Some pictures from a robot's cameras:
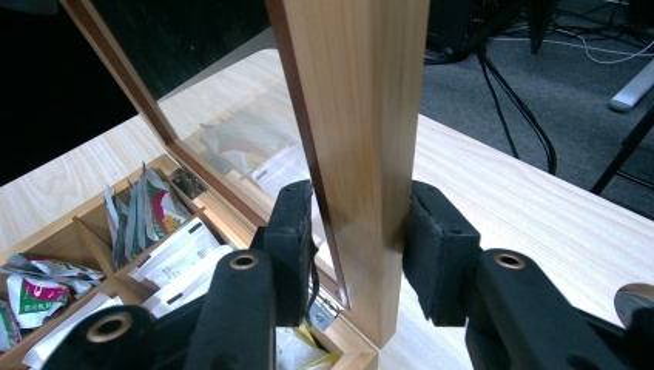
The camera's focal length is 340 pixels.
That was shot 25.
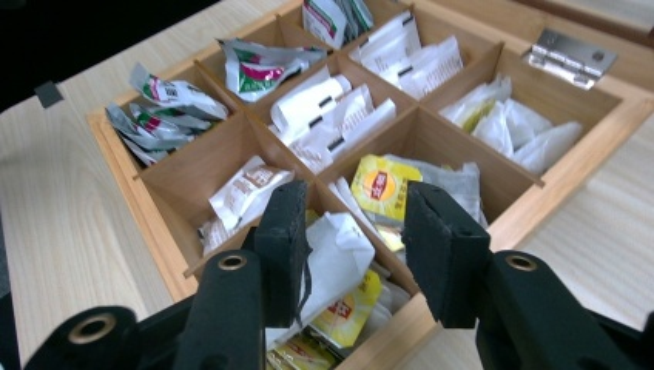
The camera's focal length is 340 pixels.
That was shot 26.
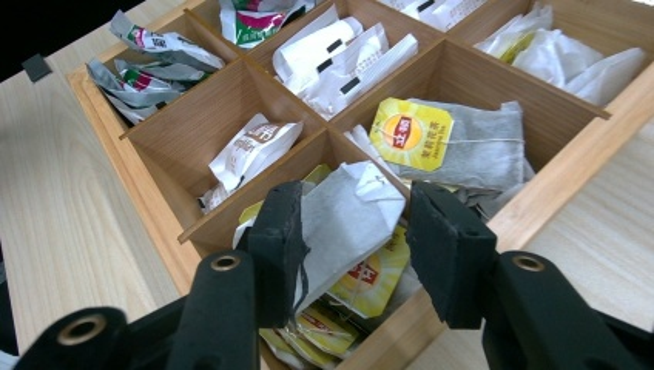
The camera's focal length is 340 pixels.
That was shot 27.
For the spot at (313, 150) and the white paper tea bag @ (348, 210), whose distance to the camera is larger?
the spot at (313, 150)
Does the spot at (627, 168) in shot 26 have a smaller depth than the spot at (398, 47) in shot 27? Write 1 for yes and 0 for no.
0
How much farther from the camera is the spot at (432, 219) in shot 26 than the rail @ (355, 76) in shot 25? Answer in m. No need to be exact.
0.02 meters
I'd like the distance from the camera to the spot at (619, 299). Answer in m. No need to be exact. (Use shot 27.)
around 0.15 meters
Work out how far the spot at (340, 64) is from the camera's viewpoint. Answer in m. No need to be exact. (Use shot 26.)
around 0.21 meters
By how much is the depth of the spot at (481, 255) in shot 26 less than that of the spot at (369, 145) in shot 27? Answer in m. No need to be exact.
0.07 meters
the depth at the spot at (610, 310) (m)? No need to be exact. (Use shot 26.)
around 0.18 meters
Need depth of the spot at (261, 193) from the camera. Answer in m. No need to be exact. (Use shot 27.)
around 0.13 meters
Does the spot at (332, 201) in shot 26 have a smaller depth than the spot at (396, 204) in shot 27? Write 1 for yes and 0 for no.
0
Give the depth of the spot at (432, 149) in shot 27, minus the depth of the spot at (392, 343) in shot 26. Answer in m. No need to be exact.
0.02 meters
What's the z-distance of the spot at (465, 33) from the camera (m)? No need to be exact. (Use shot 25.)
around 1.46 meters
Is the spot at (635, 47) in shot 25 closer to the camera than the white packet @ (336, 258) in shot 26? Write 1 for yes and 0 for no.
0
